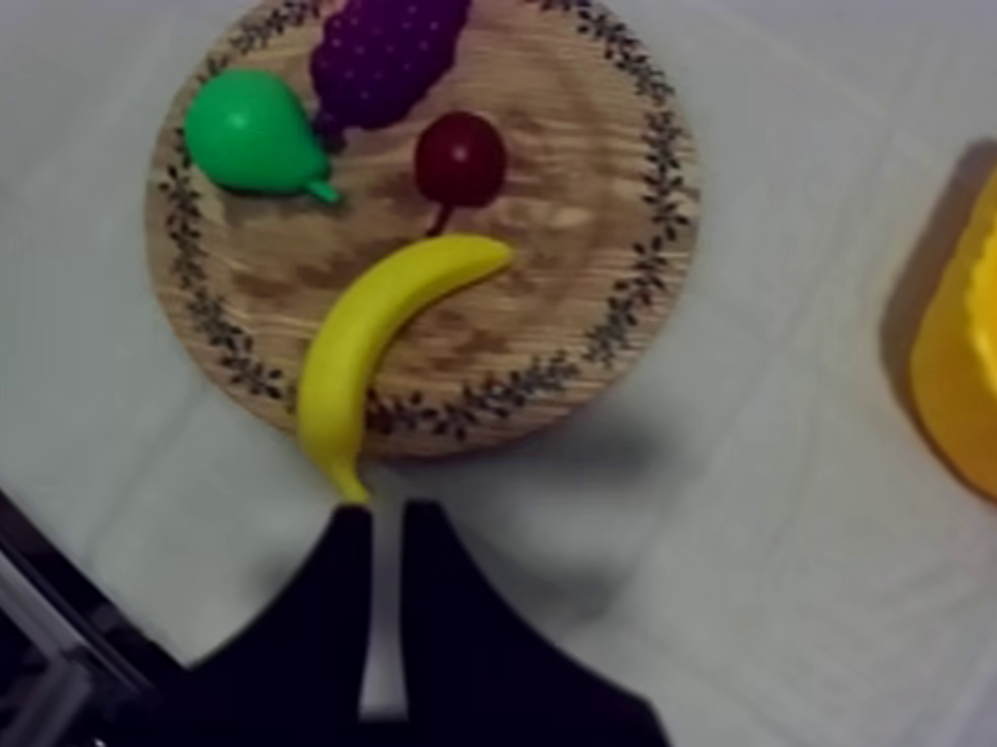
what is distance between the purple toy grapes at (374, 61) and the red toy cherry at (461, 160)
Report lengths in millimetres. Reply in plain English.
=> Somewhere around 72 mm.
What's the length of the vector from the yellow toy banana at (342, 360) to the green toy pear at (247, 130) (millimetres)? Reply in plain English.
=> About 129 mm, straight-line.
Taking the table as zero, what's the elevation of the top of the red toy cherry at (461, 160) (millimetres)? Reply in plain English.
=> It reaches 45 mm.
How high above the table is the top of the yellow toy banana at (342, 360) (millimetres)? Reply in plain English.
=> Its top is 44 mm up.
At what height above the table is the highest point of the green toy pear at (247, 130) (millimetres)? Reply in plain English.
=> Its top is 59 mm up.
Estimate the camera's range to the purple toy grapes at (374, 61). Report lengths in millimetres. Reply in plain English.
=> Around 380 mm.
